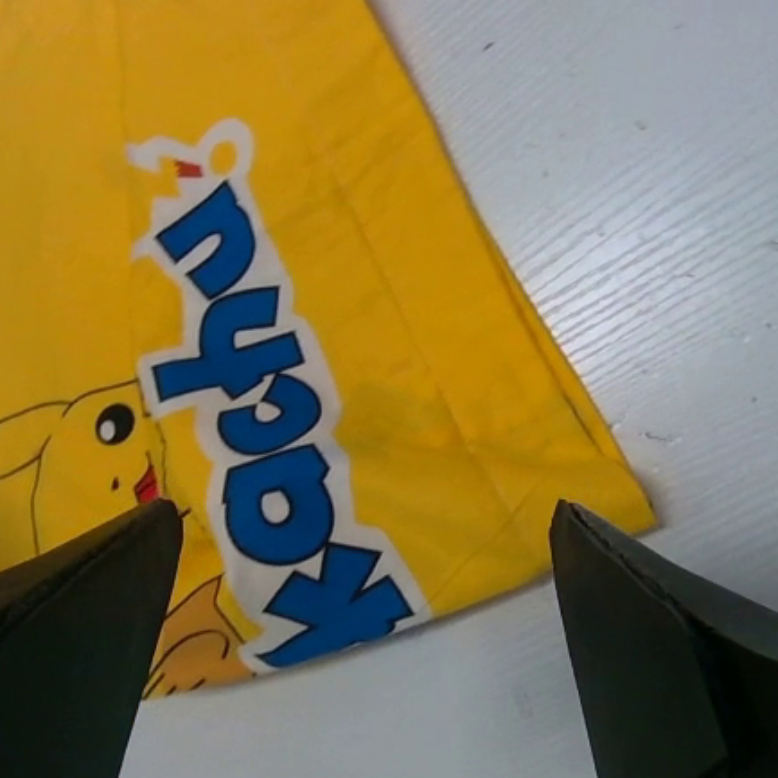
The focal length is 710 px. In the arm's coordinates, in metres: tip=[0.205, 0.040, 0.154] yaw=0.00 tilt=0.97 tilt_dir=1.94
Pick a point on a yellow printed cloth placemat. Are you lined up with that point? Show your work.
Yellow printed cloth placemat: at (211, 282)
Spot straight below the gripper: (531, 484)
Error right in the picture ≈ -0.153 m
Error up in the picture ≈ 0.087 m
Picture right, in the arm's axes = (cos(yaw), sin(yaw)) = (cos(0.00), sin(0.00)) = (1.000, 0.000)
Picture up, in the arm's axes = (-sin(yaw), cos(yaw)) = (0.000, 1.000)
Move = error right · picture right + error up · picture up = -0.153 · (1.000, 0.000) + 0.087 · (0.000, 1.000) = (-0.153, 0.087) m
Goal = tip + move = (0.205, 0.040) + (-0.153, 0.087) = (0.052, 0.127) m
Distance to move = √((-0.153)² + 0.087²) = 0.176 m
Lined up (within 0.02 m)? 0.176 ≥ 0.02, so no
